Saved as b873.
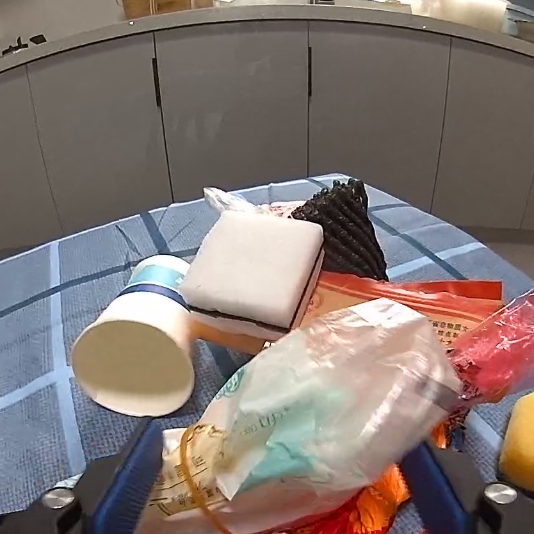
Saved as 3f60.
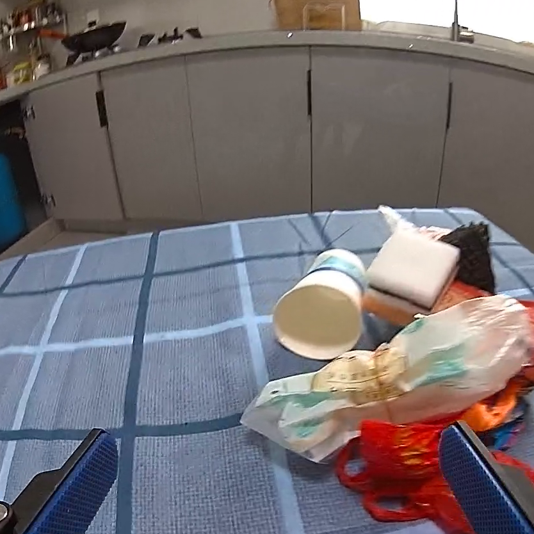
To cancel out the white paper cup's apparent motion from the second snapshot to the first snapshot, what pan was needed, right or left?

left

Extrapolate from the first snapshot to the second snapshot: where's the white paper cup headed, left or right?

right

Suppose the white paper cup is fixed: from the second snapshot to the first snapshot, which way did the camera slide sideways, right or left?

right

